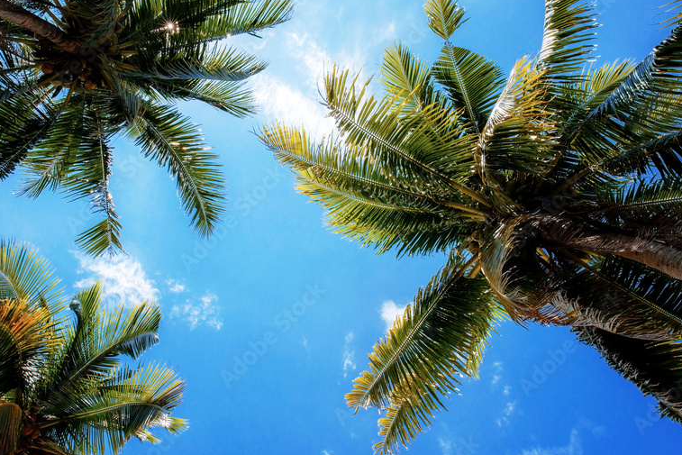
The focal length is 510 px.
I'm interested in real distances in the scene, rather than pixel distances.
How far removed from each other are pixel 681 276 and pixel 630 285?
1.78m

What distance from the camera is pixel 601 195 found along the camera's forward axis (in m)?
7.27

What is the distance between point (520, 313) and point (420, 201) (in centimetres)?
230

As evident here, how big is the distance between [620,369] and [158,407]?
725 centimetres

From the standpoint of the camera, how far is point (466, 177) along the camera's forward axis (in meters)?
7.38

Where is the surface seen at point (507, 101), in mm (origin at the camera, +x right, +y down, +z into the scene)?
(1904, -1449, 5957)

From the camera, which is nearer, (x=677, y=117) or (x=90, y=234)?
(x=677, y=117)

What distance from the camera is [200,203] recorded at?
10.0 m

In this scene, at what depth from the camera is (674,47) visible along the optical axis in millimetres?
5549

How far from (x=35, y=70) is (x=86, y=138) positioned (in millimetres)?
1477

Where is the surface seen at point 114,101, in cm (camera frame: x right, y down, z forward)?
(-422, -236, 934)

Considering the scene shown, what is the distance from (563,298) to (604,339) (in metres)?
2.11

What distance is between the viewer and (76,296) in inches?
369

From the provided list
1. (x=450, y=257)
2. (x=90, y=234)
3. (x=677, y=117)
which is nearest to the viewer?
(x=677, y=117)

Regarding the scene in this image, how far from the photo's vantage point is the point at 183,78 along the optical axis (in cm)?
969

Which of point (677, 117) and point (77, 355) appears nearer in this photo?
point (677, 117)

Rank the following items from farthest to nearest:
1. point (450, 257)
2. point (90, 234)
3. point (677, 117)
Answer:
1. point (90, 234)
2. point (450, 257)
3. point (677, 117)

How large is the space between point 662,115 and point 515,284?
8.78 ft

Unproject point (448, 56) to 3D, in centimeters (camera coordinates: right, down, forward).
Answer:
(169, -271, 815)

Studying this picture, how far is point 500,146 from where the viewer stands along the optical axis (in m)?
6.54

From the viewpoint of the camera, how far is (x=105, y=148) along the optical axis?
9703 mm

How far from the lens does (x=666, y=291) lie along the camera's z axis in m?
6.85

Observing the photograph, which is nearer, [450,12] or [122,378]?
[450,12]
